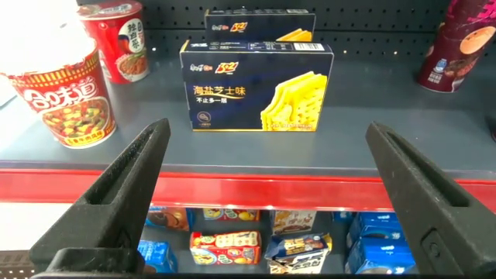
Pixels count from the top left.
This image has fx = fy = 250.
For it to be horizontally centred in the picture, the red shelf lip would have to travel to the right.
The red shelf lip is the target; the vertical direction the large noodle cup needs to travel in the image is down.
Left/right direction to push the blue cracker box at (256, 82) to the large noodle cup: left.
Vertical direction of the blue cracker box at (256, 82) from the red shelf lip in the frame: up
